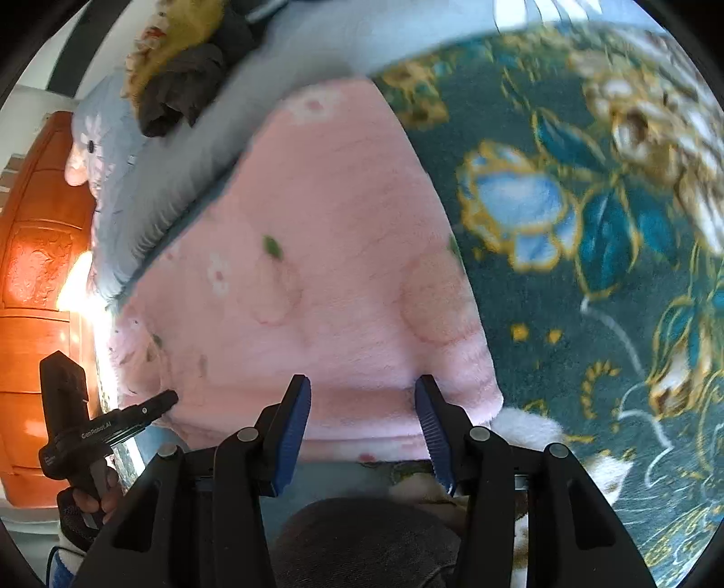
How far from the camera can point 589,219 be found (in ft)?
0.365

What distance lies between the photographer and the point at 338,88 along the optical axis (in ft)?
0.457

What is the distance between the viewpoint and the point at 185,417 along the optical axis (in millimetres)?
196

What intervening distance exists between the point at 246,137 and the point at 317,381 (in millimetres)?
255

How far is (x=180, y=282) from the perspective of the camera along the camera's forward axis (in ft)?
0.708

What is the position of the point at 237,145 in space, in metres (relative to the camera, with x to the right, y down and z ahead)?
(-0.133, -0.178, 0.239)

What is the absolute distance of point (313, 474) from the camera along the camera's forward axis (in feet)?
0.604

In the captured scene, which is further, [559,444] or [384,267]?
[384,267]

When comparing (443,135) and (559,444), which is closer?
(559,444)

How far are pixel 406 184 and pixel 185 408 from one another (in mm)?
241

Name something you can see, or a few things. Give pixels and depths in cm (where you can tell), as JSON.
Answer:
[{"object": "orange wooden cabinet", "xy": [36, 272]}, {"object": "teal floral blanket", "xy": [588, 226], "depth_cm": 11.2}, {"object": "light blue quilt", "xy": [181, 149], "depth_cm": 27.9}]

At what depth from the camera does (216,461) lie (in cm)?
6.2

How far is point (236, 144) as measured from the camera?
0.238 metres

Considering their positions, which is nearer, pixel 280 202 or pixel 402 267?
pixel 402 267

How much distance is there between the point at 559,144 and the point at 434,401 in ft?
0.558

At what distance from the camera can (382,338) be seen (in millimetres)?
130

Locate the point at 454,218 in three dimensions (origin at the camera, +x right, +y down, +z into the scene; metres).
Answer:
(0.055, -0.055, 0.153)

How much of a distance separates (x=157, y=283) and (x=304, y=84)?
24.4 centimetres
